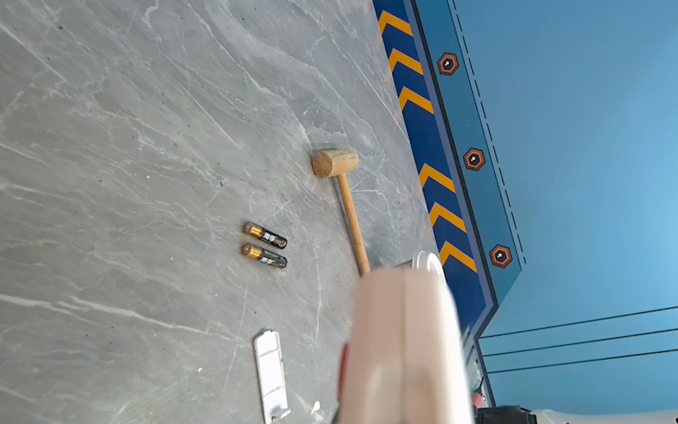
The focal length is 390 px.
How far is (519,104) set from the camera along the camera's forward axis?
0.718 m

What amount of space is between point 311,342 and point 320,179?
167 millimetres

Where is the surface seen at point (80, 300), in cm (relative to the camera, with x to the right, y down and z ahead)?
(-13.2, 4.3, 22.7)

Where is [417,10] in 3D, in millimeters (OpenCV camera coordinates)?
(173, -409, 803)

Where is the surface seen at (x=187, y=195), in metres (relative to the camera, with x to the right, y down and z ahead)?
(-0.105, -0.012, 0.297)

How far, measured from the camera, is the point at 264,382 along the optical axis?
312mm

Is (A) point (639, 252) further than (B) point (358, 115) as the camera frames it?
Yes

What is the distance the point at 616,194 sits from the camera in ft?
2.129

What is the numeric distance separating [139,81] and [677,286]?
33.11 inches

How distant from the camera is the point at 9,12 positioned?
0.231 meters

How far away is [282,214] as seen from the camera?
0.378 meters

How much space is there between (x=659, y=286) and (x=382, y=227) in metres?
0.537

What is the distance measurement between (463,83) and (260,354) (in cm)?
66.0

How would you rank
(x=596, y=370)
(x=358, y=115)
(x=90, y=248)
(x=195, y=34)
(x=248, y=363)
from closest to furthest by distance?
1. (x=90, y=248)
2. (x=248, y=363)
3. (x=195, y=34)
4. (x=358, y=115)
5. (x=596, y=370)

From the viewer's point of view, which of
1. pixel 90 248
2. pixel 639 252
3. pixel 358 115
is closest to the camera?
pixel 90 248

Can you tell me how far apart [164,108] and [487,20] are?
67.6cm

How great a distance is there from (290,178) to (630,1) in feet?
2.237

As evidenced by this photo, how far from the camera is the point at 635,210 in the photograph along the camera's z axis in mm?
636

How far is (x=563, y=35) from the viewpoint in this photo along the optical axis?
2.187 feet

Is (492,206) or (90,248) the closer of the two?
(90,248)

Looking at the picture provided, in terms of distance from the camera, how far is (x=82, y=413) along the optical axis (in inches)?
8.52

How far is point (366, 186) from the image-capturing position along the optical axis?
546 millimetres

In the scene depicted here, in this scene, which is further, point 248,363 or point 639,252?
point 639,252
